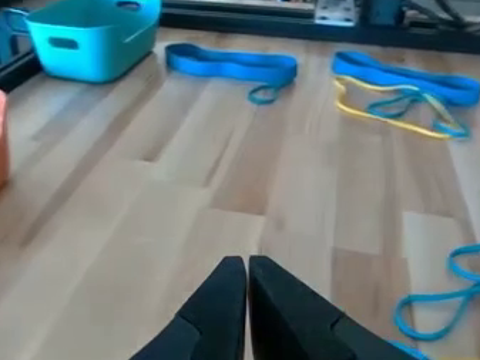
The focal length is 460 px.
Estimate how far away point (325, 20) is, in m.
0.590
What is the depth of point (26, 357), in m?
0.215
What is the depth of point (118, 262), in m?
0.267
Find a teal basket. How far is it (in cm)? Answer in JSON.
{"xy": [93, 30], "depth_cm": 43.0}
